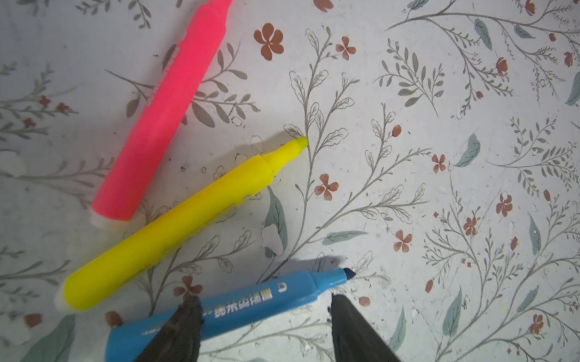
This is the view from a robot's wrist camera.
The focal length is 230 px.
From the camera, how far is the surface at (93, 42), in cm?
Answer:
around 9 cm
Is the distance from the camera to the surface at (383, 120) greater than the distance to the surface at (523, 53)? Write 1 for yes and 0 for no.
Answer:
0
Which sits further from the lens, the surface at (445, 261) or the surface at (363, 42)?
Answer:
the surface at (445, 261)
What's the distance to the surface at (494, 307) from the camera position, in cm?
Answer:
around 18 cm
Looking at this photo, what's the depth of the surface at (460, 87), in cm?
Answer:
around 16 cm
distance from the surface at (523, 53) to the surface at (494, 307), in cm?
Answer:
around 18 cm
